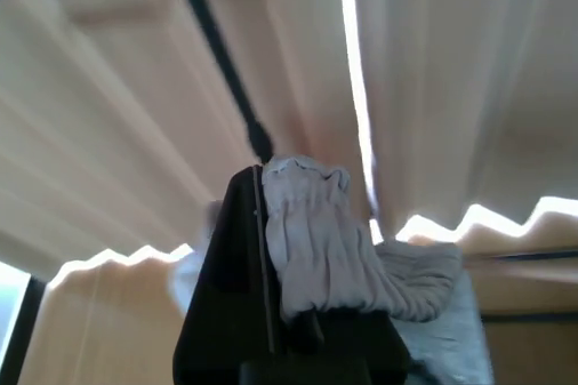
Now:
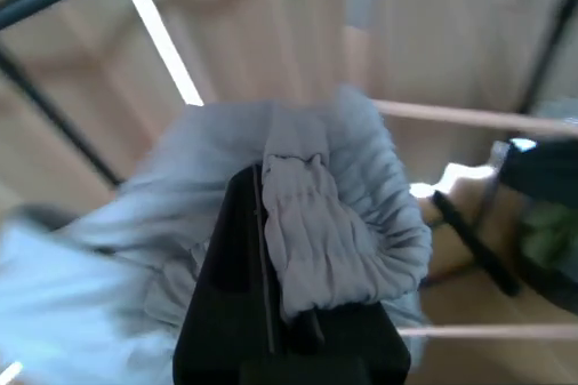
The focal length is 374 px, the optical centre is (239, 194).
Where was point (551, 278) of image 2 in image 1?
out of view
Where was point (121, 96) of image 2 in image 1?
[274, 25]
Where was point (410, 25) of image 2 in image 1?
out of view
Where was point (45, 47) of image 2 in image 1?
out of view
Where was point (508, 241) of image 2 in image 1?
out of view
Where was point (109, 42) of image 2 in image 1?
out of view
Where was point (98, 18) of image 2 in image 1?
out of view
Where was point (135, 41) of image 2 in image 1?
out of view
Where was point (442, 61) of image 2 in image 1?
out of view
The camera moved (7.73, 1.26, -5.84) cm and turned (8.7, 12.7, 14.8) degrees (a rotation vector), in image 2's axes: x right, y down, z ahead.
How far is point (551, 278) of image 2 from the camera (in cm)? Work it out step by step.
Match in image 1: out of view, so can't triangulate
Estimated depth ≈ 93.2 cm
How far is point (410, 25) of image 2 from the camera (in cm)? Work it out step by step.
Match in image 1: out of view, so can't triangulate
Estimated depth ≈ 74.6 cm
